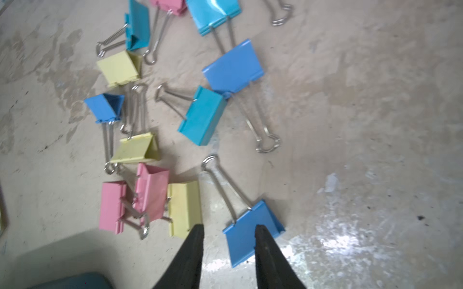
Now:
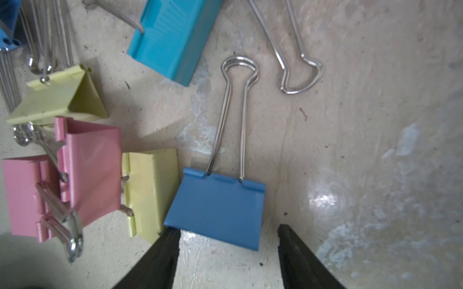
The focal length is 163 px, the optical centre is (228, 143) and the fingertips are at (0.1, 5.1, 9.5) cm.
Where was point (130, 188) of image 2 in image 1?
[171, 204]
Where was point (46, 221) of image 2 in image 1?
[124, 220]
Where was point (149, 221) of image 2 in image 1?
[181, 224]
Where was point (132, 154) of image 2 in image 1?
[173, 184]
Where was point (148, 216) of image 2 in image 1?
[180, 221]
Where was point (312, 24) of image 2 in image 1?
[274, 116]
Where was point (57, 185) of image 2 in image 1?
[131, 199]
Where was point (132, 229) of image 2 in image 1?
[171, 231]
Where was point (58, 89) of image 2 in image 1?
[137, 144]
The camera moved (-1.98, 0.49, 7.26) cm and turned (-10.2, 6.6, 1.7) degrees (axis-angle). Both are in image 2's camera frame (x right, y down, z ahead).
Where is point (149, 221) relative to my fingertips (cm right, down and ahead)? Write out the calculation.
Same point in image 1: (181, 224)
Lens distortion: small, but non-square pixels can throw off triangulation
Depth ≈ 9.6 cm
Right of the camera ≈ -4.7 cm
Down from the camera ≈ 4.3 cm
From the fingertips = (right, down, depth) − fingertips = (-4.7, 4.3, 9.6) − (0.1, 5.1, 9.5) = (-4.8, -0.8, 0.1) cm
Between the fingers? maybe
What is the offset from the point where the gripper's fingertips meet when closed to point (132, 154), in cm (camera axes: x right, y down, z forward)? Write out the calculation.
Same point in image 1: (173, 184)
Lens distortion: small
Corrected for the turn = (173, 184) rotated by (10.2, -6.6, -1.7) degrees = (154, 157)
Shift in x = 154 − 132 = 22 px
Pixels from centre = 154 − 228 = -74 px
Depth = (focal length × move right − pixels from centre × move ahead) / shift = (163 × (-1.98) − (-74) × 7.26) / 22 = (-322.74 − (-537.24)) / 22 = 214.5 / 22 = 9.8 cm
Right of the camera = (x − centre x) × depth / focal length = (132 − 228) × 9.8 / 163 = -5.8 cm
Down from the camera = (y − centre y) × depth / focal length = (154 − 143) × 9.8 / 163 = 0.7 cm
From the fingertips = (right, down, depth) − fingertips = (-5.8, 0.7, 9.8) − (0.1, 5.1, 9.5) = (-5.9, -4.4, 0.3) cm
Between the fingers? no
